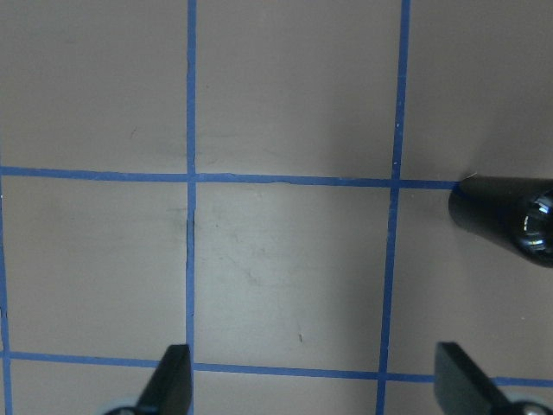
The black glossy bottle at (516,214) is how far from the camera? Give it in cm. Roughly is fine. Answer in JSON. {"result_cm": 32}
